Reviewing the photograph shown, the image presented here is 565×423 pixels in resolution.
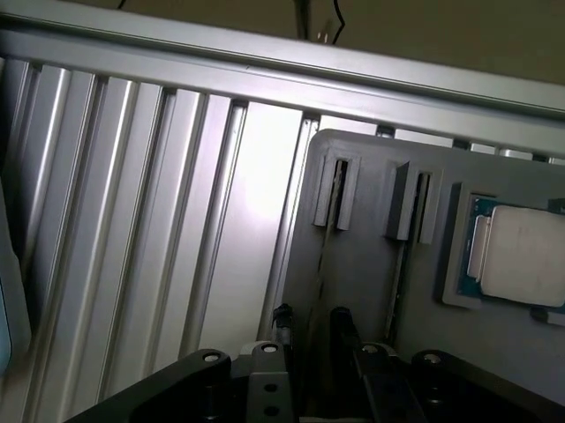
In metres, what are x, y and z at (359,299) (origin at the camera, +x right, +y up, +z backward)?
(0.038, -0.041, -0.171)

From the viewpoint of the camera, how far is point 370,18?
1.002 metres

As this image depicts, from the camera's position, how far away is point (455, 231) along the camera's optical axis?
6.32 inches

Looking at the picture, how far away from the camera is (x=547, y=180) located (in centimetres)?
16.8

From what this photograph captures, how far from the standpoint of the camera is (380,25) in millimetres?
999

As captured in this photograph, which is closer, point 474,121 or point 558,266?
point 558,266

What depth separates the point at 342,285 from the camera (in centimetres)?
17.2

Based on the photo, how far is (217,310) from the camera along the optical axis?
0.185 m

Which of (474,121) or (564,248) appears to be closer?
(564,248)

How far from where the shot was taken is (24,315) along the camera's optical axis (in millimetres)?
169

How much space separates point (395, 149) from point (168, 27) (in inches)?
5.47

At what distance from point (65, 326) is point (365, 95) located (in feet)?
0.673

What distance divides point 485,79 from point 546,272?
100mm

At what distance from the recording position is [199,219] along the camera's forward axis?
0.188 m

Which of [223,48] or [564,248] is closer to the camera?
[564,248]

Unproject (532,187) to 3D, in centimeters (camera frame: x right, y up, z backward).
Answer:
(12.2, 1.4, -16.7)

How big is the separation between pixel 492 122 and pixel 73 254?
0.235 meters

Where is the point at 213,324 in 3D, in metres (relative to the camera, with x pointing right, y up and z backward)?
(-0.037, -0.059, -0.185)

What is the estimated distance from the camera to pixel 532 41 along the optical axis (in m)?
0.974

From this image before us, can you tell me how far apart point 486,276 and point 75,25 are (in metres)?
0.250

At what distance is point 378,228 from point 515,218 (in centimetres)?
6.0
